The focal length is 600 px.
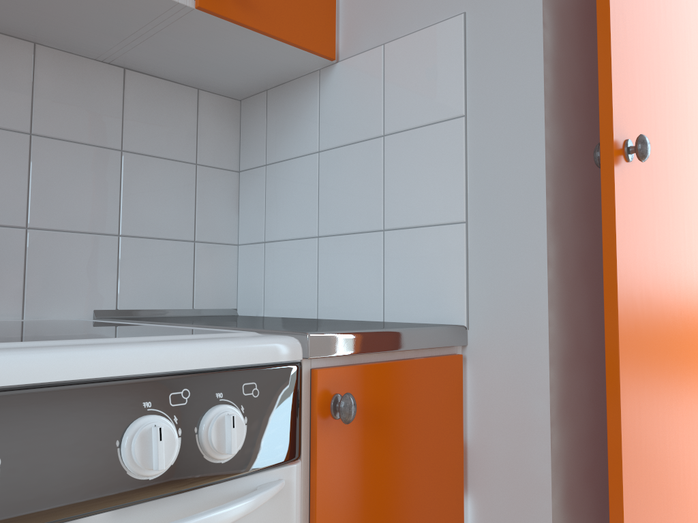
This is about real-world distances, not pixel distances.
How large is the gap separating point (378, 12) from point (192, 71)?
433mm

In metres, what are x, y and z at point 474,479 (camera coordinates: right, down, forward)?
(0.24, 0.37, 1.00)

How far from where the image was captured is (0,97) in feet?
3.79

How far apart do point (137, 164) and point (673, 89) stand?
1.06 metres

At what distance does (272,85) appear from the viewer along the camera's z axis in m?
1.44

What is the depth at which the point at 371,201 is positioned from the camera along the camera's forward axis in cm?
120

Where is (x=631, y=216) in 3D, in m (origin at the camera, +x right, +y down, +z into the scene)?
(0.44, -0.06, 0.88)

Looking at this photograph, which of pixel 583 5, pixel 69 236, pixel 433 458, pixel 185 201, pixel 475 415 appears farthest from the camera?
pixel 185 201

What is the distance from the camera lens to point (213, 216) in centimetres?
147

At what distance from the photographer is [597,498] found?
1.02m

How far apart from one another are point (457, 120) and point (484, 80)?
0.08 meters

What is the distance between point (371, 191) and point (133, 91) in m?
0.59

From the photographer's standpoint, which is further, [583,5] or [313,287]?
[313,287]

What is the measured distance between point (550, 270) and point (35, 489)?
2.45 feet

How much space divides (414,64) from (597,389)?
2.20ft

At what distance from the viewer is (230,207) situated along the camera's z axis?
1.51 metres

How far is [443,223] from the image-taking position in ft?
3.51

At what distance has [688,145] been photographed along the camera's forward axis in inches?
40.4

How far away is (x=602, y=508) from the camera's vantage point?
1030 millimetres

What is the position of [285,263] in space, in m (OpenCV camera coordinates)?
(-0.10, 0.02, 1.38)

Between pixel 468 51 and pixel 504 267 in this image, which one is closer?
pixel 504 267

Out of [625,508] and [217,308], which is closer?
[625,508]

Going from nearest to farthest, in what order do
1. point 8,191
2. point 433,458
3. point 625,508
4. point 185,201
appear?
1. point 625,508
2. point 433,458
3. point 8,191
4. point 185,201
